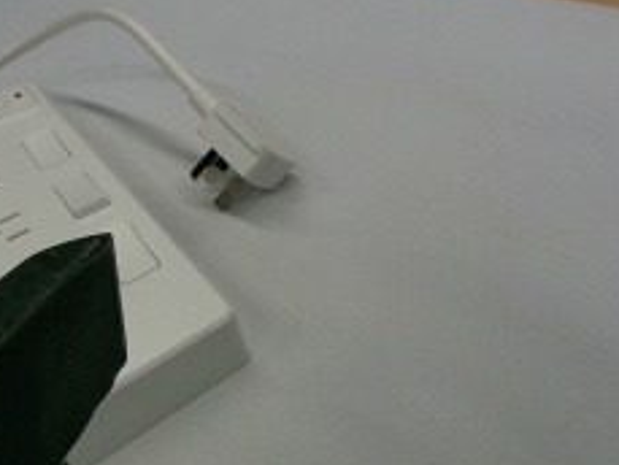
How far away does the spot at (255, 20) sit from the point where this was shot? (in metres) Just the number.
0.405

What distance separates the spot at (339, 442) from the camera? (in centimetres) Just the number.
17.3

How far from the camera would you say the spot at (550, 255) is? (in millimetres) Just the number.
216

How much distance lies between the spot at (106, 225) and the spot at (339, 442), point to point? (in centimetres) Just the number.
11.4

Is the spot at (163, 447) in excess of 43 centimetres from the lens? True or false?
false

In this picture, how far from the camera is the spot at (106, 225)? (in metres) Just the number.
0.218

